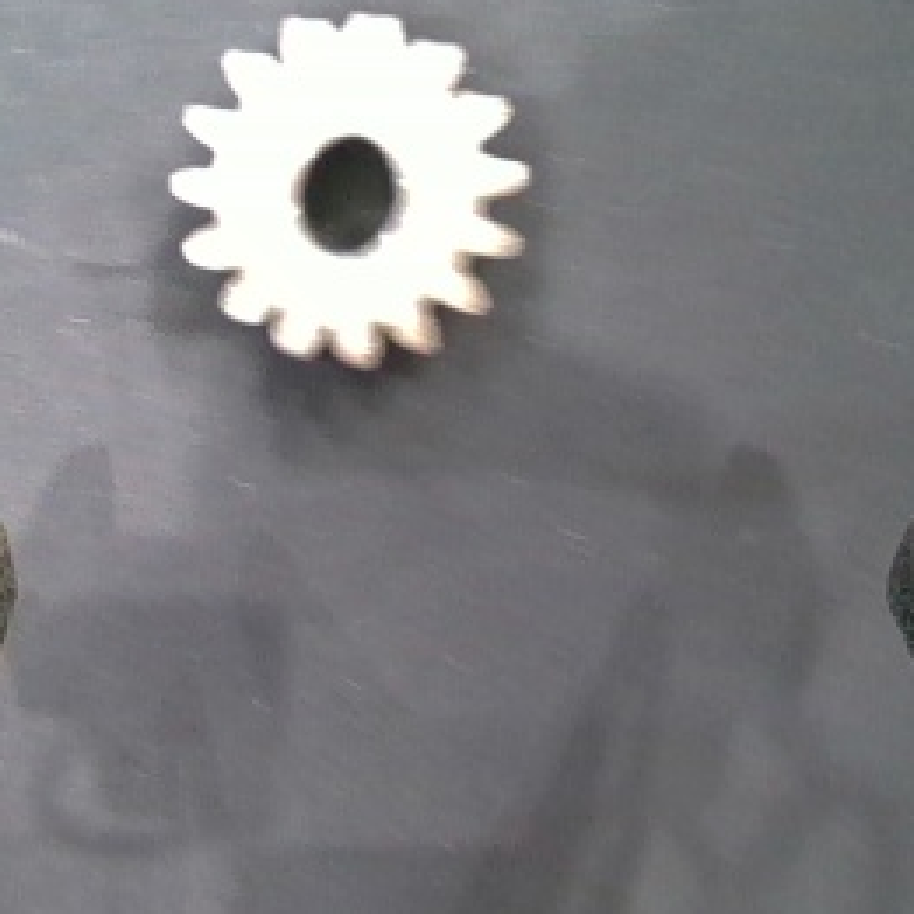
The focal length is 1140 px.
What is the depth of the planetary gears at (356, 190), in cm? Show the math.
Actual size ~ 4.0 cm
Endpoints: (177, 172), (483, 203)
Size in pixels = sqrt((483 - 177)**2 + (203 - 172)**2) = 308 px
Depth = focal length * actual size / size in pixels = 1140 * 4.0 / 308 = 14.8 cm
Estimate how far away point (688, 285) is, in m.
0.171
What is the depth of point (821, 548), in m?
0.186
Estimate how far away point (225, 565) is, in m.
0.188
